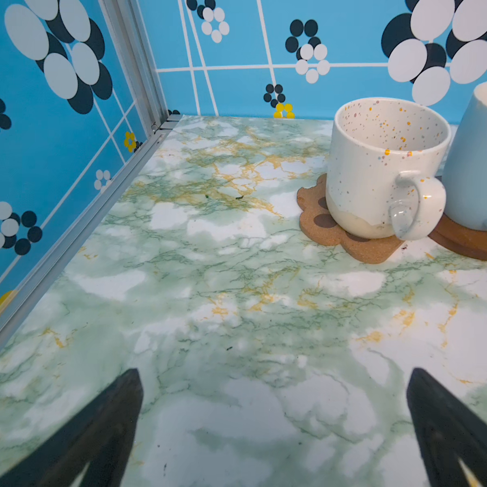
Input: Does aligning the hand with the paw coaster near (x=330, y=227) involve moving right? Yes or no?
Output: yes
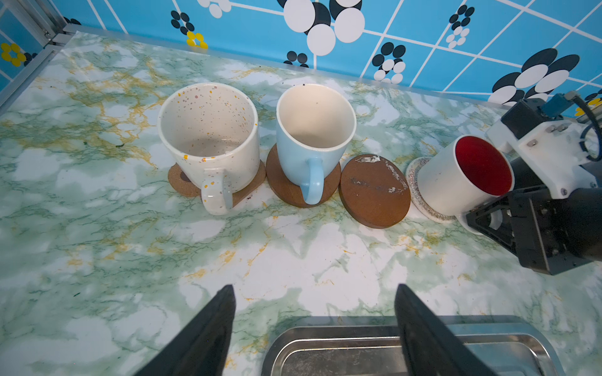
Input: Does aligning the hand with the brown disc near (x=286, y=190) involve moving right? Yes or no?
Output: no
